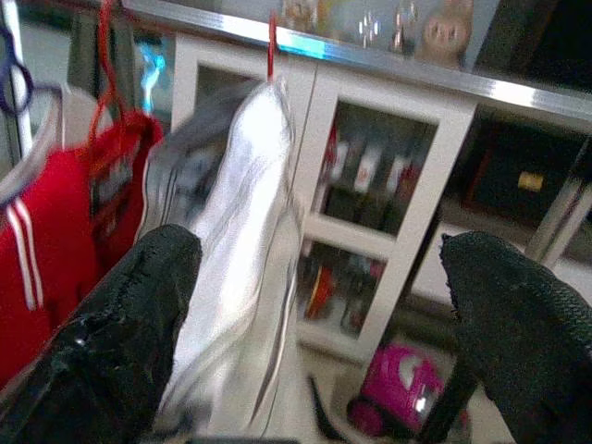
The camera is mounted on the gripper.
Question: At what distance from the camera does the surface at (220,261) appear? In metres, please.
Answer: 0.197 metres

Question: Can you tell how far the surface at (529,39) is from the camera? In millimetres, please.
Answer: 870 millimetres

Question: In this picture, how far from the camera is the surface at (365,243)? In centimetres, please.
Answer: 102.1 centimetres

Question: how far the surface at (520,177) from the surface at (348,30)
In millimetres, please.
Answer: 628 millimetres

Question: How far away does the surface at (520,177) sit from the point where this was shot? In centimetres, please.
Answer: 88.6 centimetres

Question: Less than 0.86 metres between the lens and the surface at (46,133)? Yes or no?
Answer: Yes

